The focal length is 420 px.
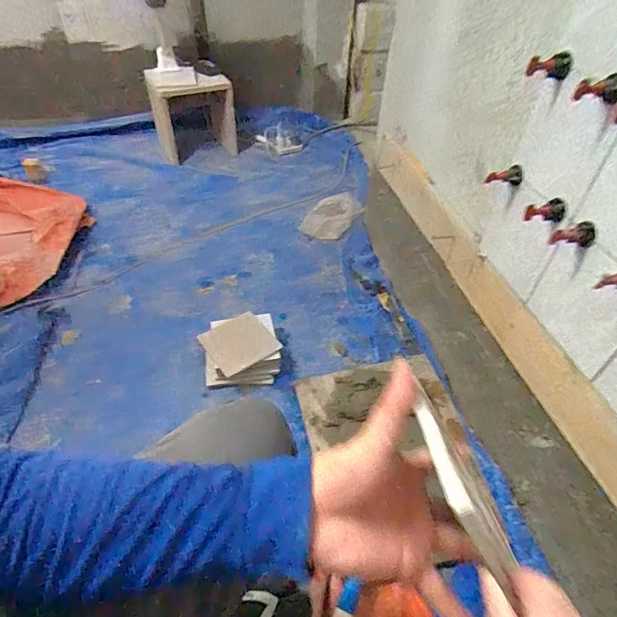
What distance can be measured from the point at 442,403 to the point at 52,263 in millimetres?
1193

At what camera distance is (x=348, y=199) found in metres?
1.495

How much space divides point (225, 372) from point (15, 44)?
1.981 m

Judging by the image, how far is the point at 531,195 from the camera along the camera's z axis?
62.0 cm

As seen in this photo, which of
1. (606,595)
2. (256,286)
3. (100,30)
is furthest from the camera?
(100,30)

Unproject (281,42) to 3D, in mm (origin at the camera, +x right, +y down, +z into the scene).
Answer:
(-137, -1343, 2107)

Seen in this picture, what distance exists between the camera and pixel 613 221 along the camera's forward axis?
0.497m

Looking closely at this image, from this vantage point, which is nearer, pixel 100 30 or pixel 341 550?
pixel 341 550

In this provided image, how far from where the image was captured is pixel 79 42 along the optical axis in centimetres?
191.3

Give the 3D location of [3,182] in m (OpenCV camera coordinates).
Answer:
(-1.192, -0.491, 1.635)

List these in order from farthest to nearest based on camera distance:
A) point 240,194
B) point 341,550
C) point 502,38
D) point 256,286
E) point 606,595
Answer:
point 240,194
point 256,286
point 502,38
point 606,595
point 341,550

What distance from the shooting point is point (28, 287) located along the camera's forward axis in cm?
122.6

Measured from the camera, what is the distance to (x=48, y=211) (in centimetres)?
151.3

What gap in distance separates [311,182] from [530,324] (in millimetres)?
1335

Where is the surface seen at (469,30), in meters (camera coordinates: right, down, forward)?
(0.302, -0.519, 0.781)

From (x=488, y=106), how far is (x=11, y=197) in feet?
5.425

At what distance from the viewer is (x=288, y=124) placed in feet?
6.969

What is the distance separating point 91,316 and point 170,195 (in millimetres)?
678

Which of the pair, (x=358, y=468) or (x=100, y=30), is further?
(x=100, y=30)

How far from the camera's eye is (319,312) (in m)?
1.229

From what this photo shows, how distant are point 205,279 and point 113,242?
36.3cm

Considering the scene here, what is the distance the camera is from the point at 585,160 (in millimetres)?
524

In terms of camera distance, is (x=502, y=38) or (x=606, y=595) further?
(x=502, y=38)
